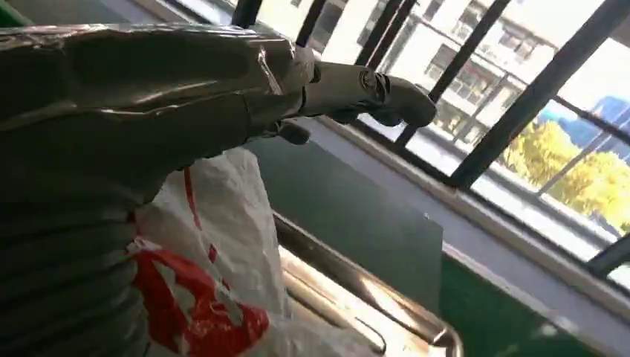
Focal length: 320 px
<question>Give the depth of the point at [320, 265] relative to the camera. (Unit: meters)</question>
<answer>approximately 0.339 m</answer>
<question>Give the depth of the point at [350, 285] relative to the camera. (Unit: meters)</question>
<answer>approximately 0.339 m</answer>
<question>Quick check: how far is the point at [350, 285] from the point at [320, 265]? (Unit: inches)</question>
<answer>approximately 1.5 in</answer>
